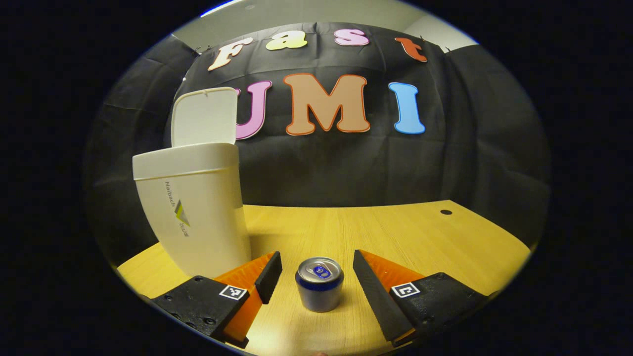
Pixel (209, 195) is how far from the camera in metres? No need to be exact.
0.19m
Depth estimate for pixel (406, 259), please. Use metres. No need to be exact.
0.27m
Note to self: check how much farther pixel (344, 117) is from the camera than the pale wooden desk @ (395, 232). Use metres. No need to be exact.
0.16m
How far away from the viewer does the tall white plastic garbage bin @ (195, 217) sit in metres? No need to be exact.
0.18m
